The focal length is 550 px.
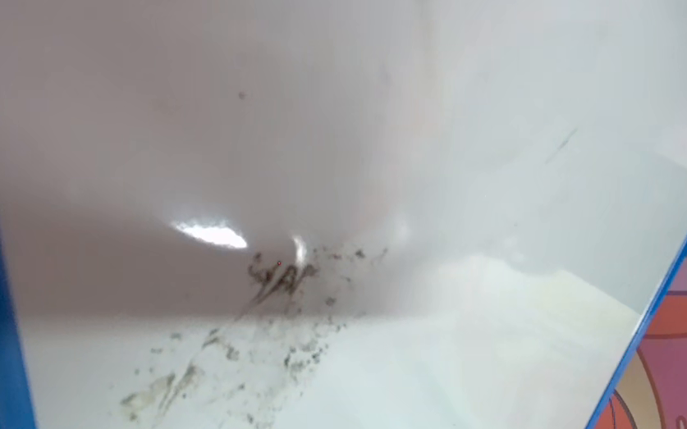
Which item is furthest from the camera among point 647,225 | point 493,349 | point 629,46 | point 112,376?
point 647,225

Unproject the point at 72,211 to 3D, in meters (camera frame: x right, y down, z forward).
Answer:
(-0.035, 0.000, 0.066)

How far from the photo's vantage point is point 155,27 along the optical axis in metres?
0.062

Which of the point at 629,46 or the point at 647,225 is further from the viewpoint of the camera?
the point at 647,225

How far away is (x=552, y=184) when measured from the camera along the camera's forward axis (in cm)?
14.3

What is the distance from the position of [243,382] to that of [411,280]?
4.4 cm

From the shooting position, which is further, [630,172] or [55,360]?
[630,172]

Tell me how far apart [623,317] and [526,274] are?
11.7 cm

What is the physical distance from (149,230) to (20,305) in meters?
0.020

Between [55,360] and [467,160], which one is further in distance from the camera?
[467,160]

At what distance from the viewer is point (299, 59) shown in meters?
0.078

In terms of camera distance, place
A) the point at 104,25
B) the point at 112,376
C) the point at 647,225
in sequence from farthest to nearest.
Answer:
1. the point at 647,225
2. the point at 112,376
3. the point at 104,25

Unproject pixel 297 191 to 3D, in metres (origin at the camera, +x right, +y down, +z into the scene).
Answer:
(-0.008, -0.004, 0.093)

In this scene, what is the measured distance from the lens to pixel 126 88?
0.063m

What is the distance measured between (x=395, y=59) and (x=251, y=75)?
2.6cm

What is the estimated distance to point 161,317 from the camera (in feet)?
0.283

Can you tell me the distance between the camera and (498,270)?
14.8 centimetres

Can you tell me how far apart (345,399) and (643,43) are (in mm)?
101

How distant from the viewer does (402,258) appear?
123mm

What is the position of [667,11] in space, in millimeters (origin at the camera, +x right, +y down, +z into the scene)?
(68, -41, 134)

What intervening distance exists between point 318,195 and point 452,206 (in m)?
0.038

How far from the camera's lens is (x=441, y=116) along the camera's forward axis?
0.347ft

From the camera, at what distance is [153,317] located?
0.280 ft
